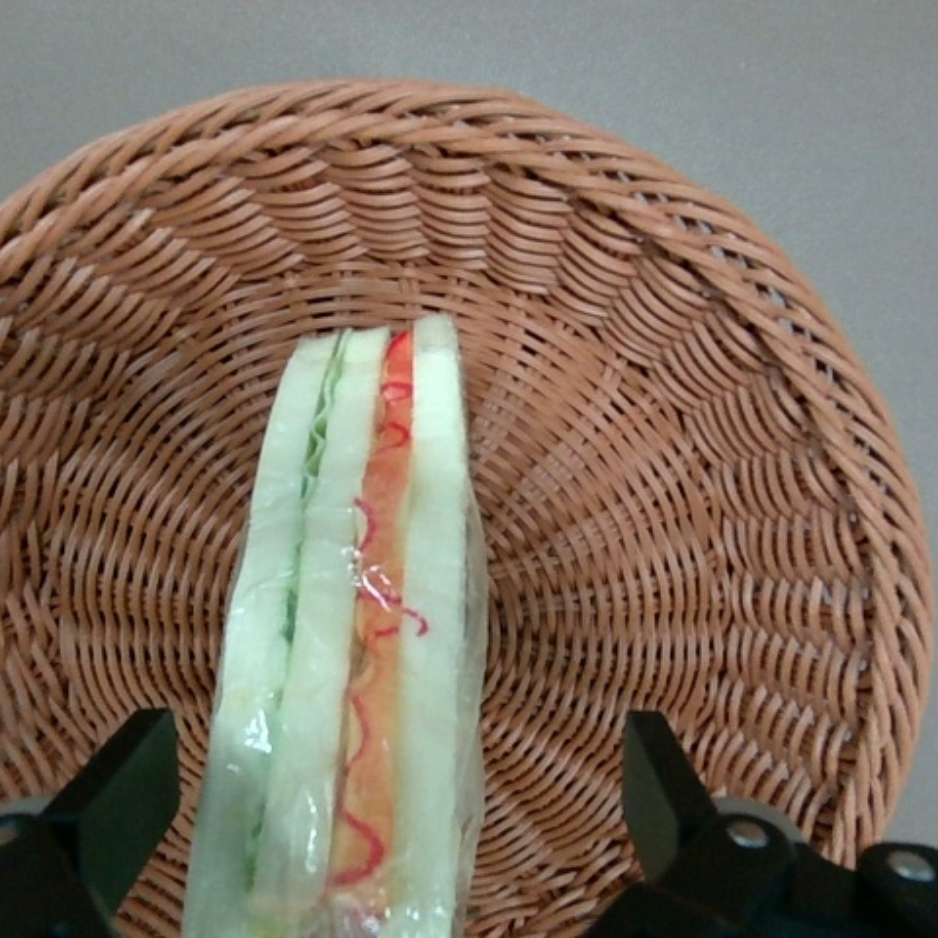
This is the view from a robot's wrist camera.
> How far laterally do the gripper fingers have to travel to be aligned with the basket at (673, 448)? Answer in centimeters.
It's 7.7 cm right.
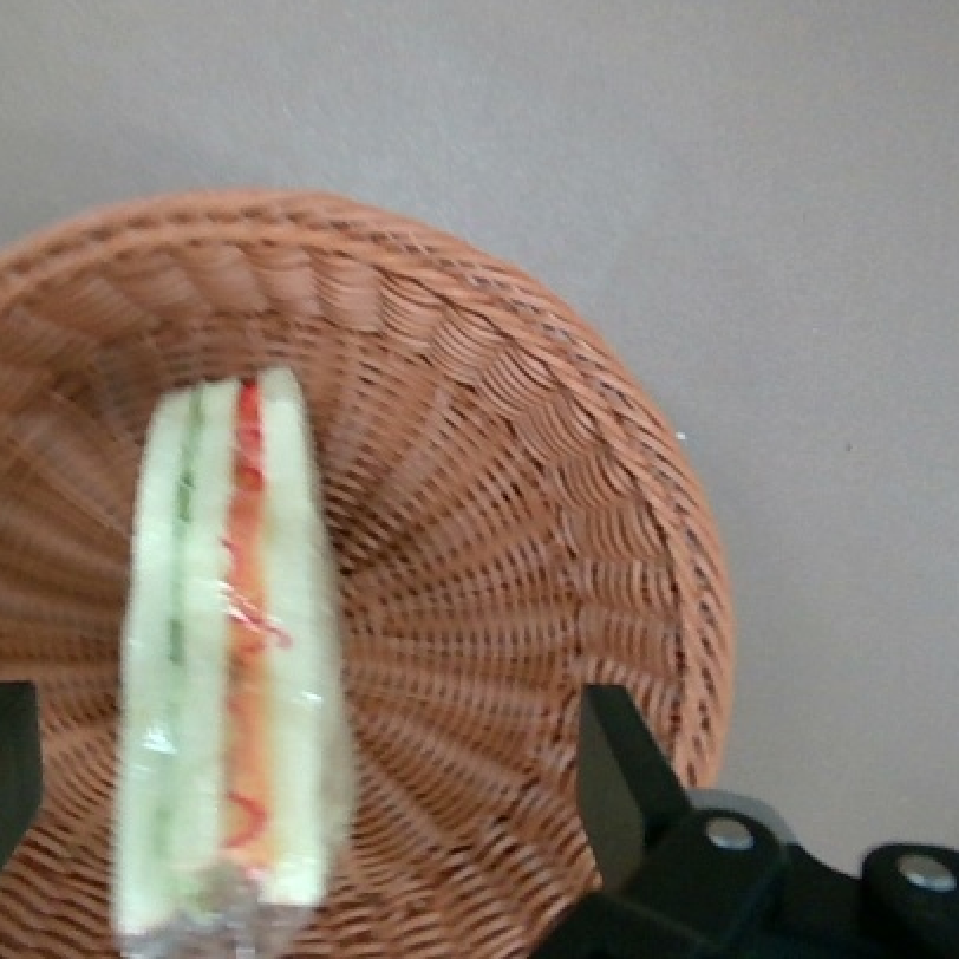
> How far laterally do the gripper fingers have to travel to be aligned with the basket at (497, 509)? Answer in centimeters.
It's 5.1 cm right.
